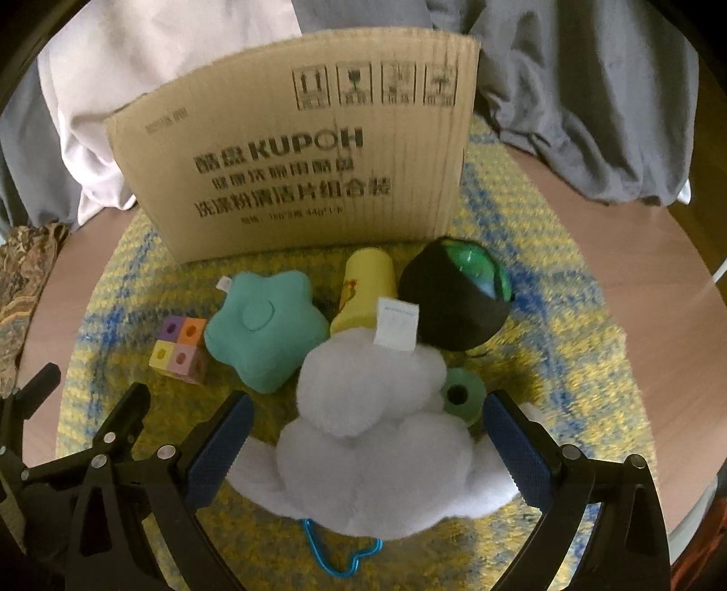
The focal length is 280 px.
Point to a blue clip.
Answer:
(341,555)

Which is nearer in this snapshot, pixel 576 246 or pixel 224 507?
pixel 224 507

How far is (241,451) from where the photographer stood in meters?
0.104

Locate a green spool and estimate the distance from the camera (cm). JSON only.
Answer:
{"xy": [459, 396], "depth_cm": 13.6}

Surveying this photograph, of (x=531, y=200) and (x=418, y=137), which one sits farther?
(x=531, y=200)

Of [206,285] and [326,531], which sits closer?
[326,531]

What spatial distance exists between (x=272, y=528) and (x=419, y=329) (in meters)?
0.134

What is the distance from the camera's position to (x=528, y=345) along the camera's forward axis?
156mm

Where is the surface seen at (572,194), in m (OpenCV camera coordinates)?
(0.264, -0.151, 0.263)

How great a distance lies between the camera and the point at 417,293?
0.448ft

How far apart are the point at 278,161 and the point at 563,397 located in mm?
222

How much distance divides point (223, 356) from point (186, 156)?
12.5 cm

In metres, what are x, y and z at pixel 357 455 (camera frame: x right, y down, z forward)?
(-0.003, 0.047, 0.085)

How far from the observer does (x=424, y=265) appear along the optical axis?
0.440 feet

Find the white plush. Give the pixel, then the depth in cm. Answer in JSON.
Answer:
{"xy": [377, 432], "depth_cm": 8.7}

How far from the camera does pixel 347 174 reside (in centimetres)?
15.1

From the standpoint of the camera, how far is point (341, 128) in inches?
4.89

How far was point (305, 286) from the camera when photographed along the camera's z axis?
0.542ft

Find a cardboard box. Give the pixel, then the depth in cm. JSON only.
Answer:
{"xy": [291, 159], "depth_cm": 13.9}

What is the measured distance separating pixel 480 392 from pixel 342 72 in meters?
0.175

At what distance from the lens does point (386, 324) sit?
106 millimetres
